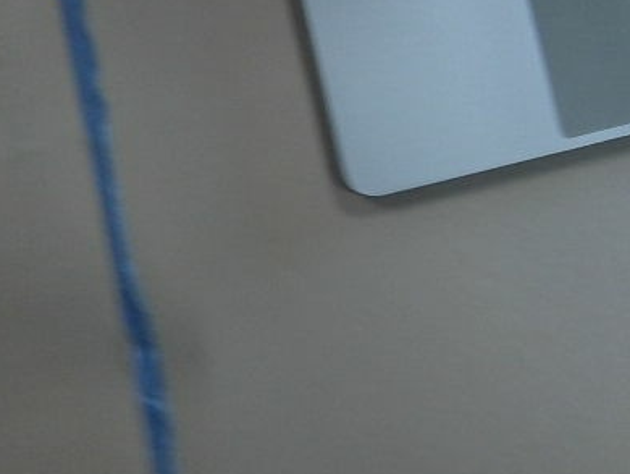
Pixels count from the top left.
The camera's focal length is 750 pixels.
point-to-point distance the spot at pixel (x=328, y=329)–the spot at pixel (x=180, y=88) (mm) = 103
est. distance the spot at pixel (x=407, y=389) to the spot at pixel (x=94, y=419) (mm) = 110
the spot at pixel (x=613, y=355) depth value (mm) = 283
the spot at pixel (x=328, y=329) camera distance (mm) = 276
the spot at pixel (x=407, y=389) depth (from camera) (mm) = 277
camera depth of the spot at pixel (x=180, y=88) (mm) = 277
